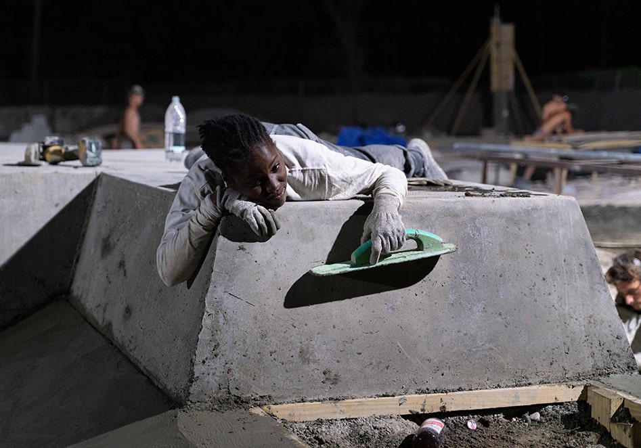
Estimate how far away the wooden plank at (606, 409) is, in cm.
322.3
